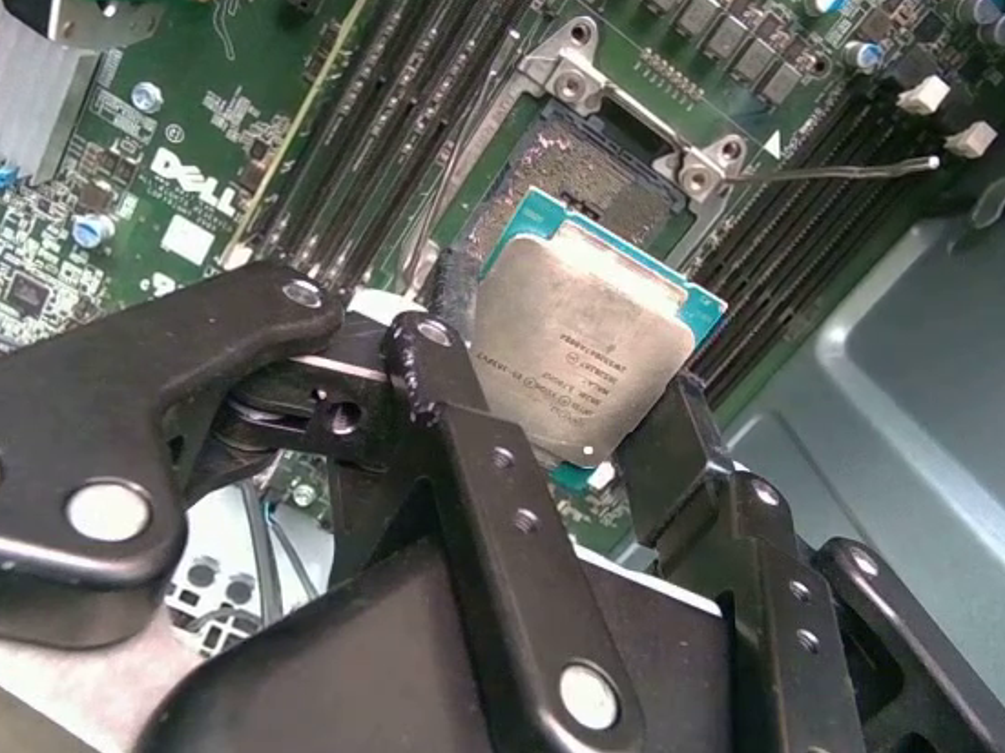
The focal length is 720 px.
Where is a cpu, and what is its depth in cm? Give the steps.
Pixel: (580, 361)
Edge pixels: (481, 281), (662, 393)
Size in pixels = √((662 - 481)² + (393 - 281)²) = 213 px
Physical size ≈ 4.3 cm
Depth = focal length · physical size / size in pixels = 720 · 4.3 / 213 = 14.5 cm
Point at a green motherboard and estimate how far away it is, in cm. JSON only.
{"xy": [135, 190], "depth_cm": 21.8}
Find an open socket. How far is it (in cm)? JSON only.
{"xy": [617, 143], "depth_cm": 21.3}
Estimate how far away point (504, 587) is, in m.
0.067
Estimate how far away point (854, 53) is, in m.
0.200
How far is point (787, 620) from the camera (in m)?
0.087
